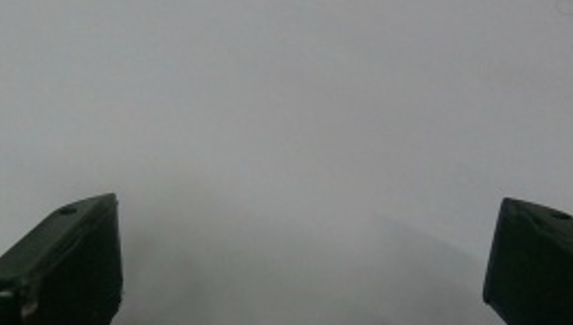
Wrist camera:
[INFO] the surface at <174, 14> to the surface at <271, 288> depth separation (cm): 5.6
[INFO] range offset the surface at <367, 159> behind the surface at <391, 308> (cm): 2.8
[INFO] range to the surface at <409, 154> (cm): 16.4
[INFO] the surface at <187, 317> distance from lens (cm): 12.1
[INFO] spatial distance the surface at <174, 14> to the surface at <409, 154> (cm): 10.2
[INFO] the surface at <77, 185> depth (from camera) (cm): 13.7
